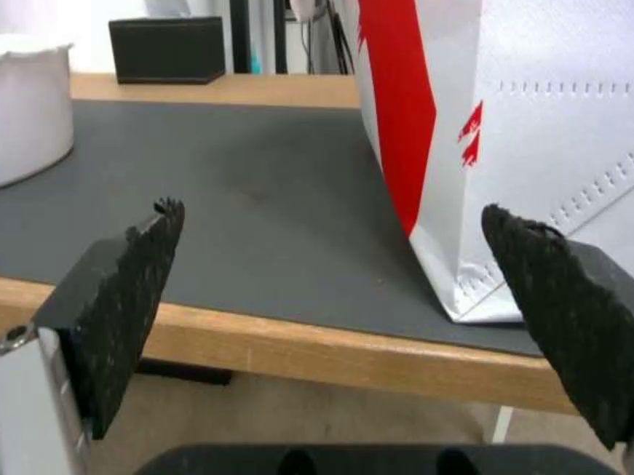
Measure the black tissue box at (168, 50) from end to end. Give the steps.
True span ≈ 22.6 cm
Opposite edges: (112, 52), (223, 50)
Span in pixels = √((223 - 112)² + (52 - 50)²) = 111 px
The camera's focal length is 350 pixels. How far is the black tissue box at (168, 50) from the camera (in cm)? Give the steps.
Distance from the camera = focal length × true span / span in pixels = 350 × 22.6 / 111 = 71.3 cm
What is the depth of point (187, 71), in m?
0.722
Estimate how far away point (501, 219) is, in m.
0.109
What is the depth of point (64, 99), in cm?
36.9
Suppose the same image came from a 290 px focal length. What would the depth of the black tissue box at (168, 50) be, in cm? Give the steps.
Distance from the camera = focal length × true span / span in pixels = 290 × 22.6 / 111 = 59.0 cm
